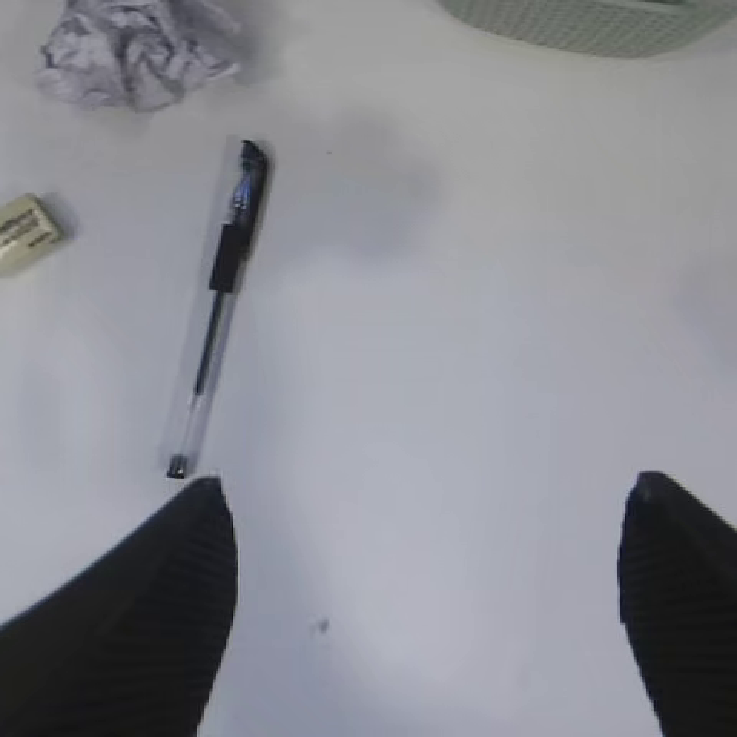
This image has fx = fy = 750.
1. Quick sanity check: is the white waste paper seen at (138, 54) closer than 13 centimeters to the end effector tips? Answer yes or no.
no
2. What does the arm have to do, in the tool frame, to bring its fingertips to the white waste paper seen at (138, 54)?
left: 11.0 centimeters; up: 5.2 centimeters; forward: 22.8 centimeters
